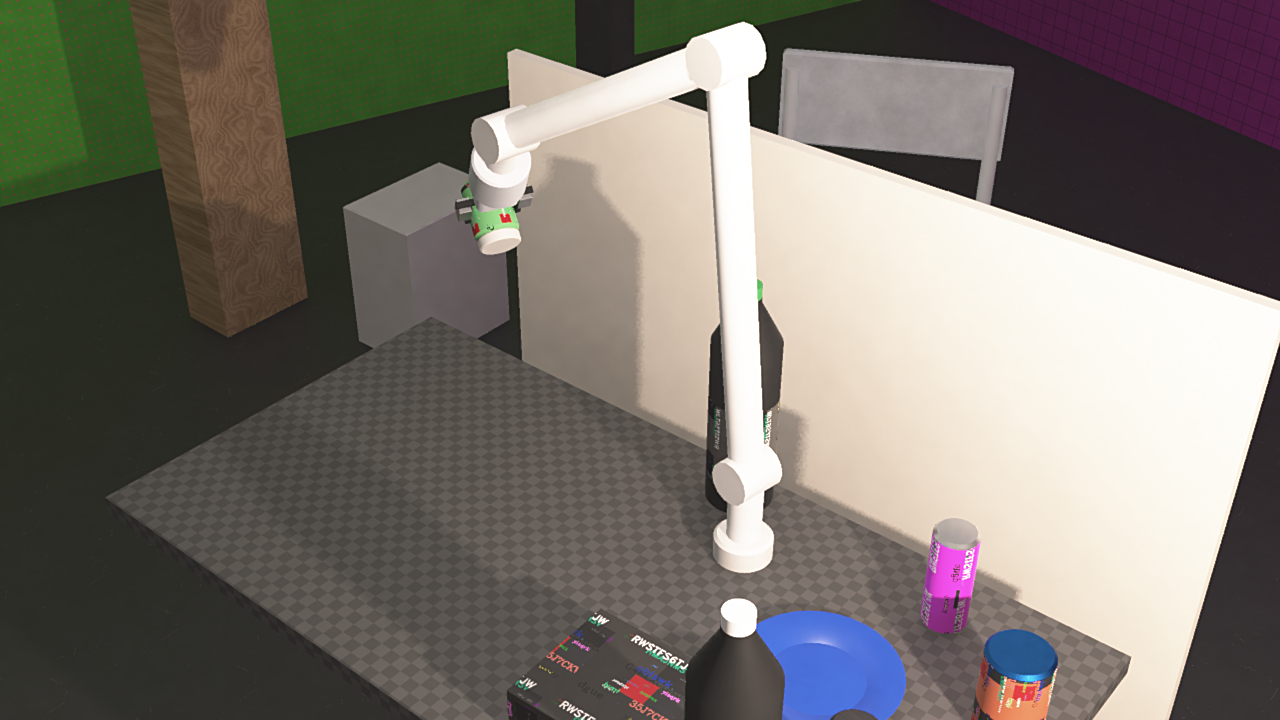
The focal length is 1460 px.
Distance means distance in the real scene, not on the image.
Prompt: Find the distance between the spot at <801, 672> and the spot at <395, 270>.
Response: 1.84 m

Prompt: What's the distance to the can at <950, 575> from the camera position?
Response: Roughly 1.61 m from the viewpoint.

Prompt: Checking: how far is the plate at <833, 665> from my camera right now?
Response: Estimated at 1.61 m.

Prompt: Report the point-to-point distance between the can at <950, 575> and the plate at <833, 665>.
Response: Approximately 0.16 m.

